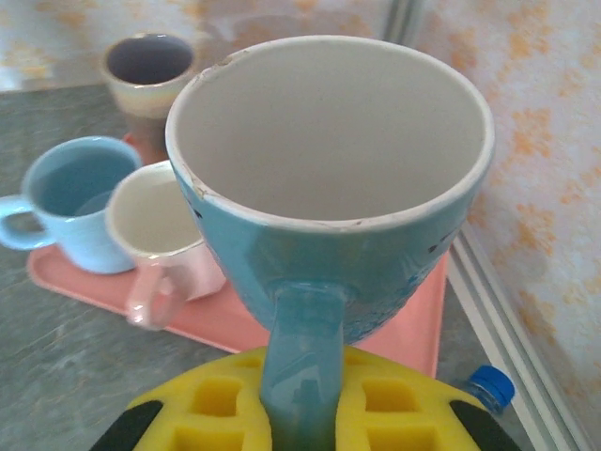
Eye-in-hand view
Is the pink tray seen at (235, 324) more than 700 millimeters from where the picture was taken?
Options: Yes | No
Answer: No
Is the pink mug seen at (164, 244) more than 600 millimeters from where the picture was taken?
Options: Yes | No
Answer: No
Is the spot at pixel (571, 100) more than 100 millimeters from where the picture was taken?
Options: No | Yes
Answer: Yes
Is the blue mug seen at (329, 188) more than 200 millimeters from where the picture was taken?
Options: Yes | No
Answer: No
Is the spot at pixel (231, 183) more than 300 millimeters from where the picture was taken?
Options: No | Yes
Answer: No
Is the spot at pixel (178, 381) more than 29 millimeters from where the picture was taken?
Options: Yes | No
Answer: Yes
